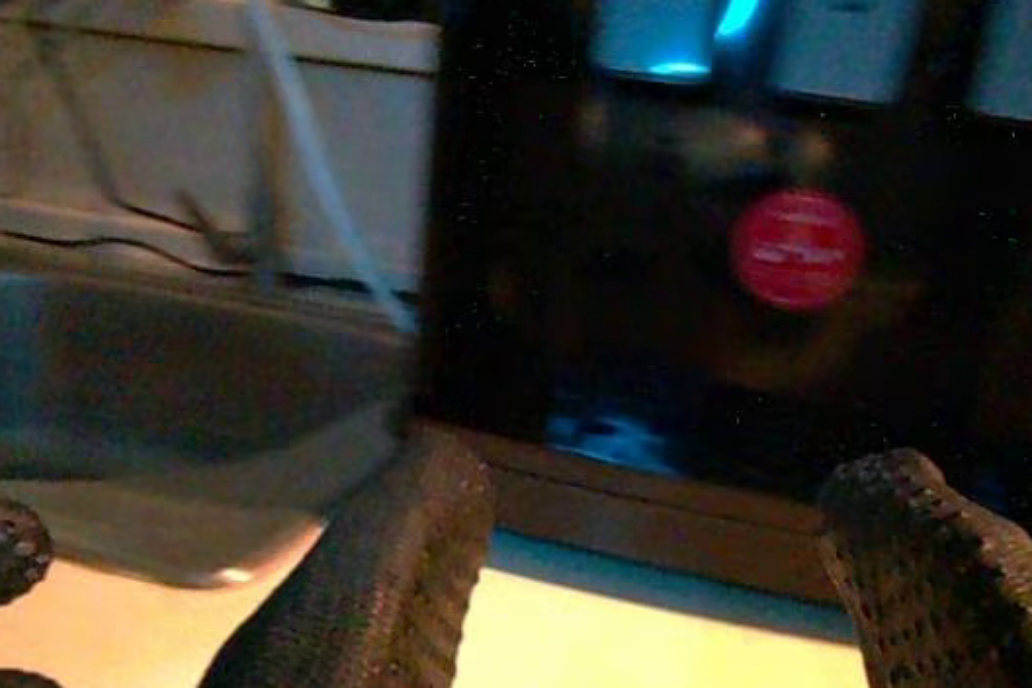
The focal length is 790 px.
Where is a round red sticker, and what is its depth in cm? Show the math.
Location: (798, 247)
Opposite edges: (728, 250), (864, 250)
Apparent span = 864 - 728 = 136 px
Actual span ≈ 5.2 cm
Distance = focal length × actual span / apparent span = 790 × 5.2 / 136 = 30.2 cm
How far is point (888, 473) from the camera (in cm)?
9.2
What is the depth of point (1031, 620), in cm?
6.4
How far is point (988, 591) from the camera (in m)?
0.068
